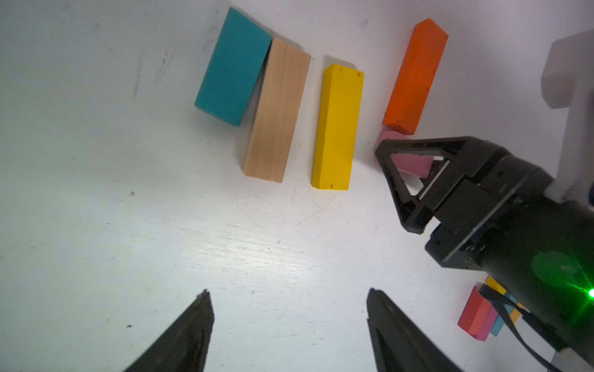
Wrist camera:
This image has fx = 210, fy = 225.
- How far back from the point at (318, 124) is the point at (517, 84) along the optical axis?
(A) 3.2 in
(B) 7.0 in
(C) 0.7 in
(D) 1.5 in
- A
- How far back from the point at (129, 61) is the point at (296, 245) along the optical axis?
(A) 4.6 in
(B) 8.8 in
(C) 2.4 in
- C
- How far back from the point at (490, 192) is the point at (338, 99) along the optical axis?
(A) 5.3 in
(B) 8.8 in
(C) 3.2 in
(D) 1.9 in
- D
